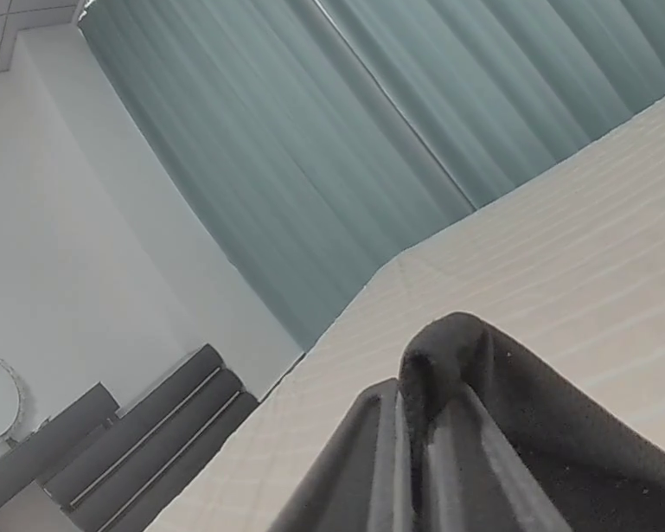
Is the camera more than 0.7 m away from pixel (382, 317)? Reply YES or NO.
YES.
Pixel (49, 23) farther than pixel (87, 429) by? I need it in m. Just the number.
0.44
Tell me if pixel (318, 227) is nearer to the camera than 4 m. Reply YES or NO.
YES.
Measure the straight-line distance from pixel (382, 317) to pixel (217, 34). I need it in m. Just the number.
1.79
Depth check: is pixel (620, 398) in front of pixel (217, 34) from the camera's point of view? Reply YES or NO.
YES.
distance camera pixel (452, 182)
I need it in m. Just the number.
1.92
